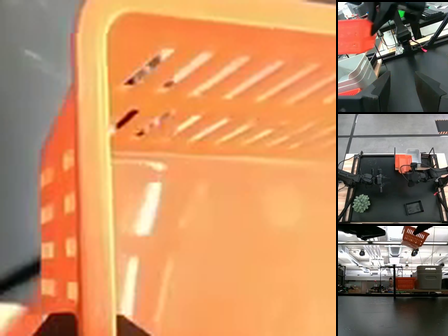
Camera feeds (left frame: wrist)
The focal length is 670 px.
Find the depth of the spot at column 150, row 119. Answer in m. 0.164
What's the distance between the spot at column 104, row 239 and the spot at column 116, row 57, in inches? 1.7
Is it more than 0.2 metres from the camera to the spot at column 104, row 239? no
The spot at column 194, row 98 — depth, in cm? 15.3
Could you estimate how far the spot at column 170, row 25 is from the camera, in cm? 11.7
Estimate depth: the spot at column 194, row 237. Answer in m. 0.193
